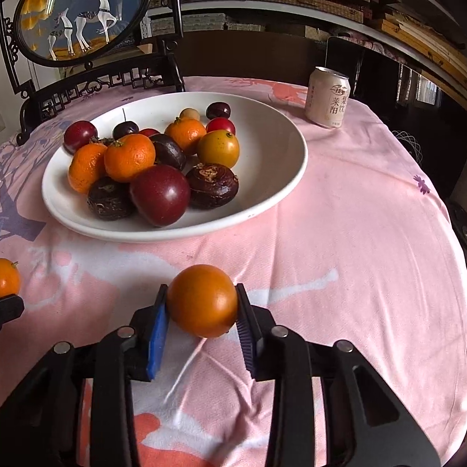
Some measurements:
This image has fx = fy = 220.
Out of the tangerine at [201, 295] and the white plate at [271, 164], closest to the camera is the tangerine.
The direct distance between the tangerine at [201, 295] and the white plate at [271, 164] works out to 5.6 in.
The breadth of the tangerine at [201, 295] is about 1.4 in.
